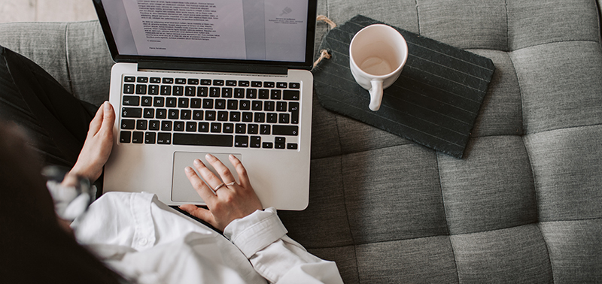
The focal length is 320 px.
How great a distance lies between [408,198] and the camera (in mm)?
675

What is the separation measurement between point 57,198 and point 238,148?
341 mm

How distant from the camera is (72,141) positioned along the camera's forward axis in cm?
68

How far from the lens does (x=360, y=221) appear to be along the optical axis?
678mm

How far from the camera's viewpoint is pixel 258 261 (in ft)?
1.94

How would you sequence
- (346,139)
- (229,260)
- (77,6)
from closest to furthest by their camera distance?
(229,260) < (346,139) < (77,6)

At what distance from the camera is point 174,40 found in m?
0.60

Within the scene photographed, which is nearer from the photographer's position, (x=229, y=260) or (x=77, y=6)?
(x=229, y=260)

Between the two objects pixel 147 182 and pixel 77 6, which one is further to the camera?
pixel 77 6

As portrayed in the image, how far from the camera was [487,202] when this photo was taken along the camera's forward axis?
66cm

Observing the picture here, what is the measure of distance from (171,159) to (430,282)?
1.87ft

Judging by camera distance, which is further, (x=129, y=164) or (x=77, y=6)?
(x=77, y=6)

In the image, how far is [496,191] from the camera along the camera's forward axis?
666mm

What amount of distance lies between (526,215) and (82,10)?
1467 millimetres

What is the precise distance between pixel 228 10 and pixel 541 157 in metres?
0.69

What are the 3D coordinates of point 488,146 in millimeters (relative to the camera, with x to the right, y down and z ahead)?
(397, 9, 684)

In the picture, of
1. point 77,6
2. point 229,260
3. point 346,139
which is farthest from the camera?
point 77,6

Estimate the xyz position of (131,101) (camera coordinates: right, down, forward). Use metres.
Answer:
(-0.34, -0.08, 0.64)

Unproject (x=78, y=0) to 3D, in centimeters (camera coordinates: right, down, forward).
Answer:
(-79, -50, 114)

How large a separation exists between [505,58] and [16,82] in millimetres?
1021

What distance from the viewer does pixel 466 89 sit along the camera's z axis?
27.5 inches

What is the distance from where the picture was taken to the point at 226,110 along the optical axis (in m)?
0.64

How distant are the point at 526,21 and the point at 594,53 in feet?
0.51
